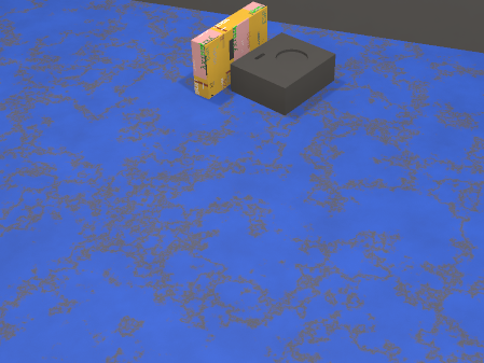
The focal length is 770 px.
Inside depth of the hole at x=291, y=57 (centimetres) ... 0.4
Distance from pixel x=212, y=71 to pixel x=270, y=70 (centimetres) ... 7.4
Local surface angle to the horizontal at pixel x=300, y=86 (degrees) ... 89
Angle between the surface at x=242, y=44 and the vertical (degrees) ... 0
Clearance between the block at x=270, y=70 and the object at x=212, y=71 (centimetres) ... 1.0
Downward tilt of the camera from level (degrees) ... 39
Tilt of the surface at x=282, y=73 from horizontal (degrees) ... 0
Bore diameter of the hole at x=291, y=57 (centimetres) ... 4.2
